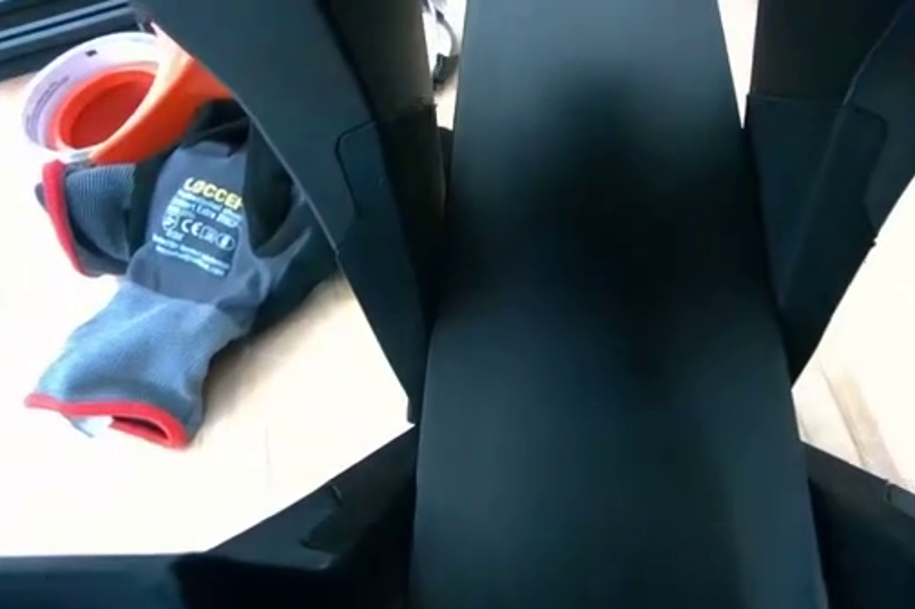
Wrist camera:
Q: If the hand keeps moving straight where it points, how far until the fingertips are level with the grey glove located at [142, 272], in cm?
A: Approx. 18.3 centimeters.
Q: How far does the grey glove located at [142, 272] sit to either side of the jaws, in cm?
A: 20.6 centimeters left.
